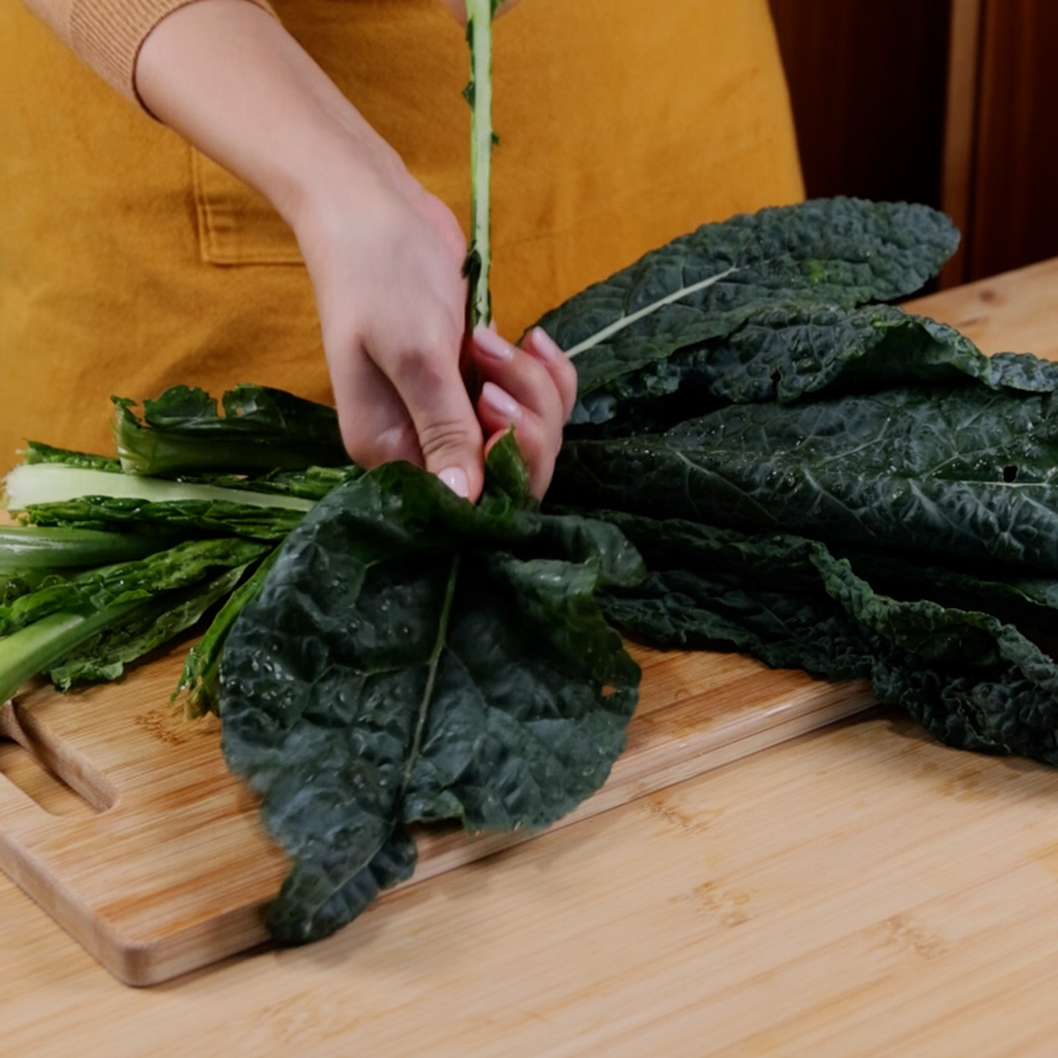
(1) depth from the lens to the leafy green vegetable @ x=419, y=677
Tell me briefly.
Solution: It's roughly 96.2 cm from the lens.
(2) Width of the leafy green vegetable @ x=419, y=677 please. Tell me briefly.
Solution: I'd say 16.4 cm.
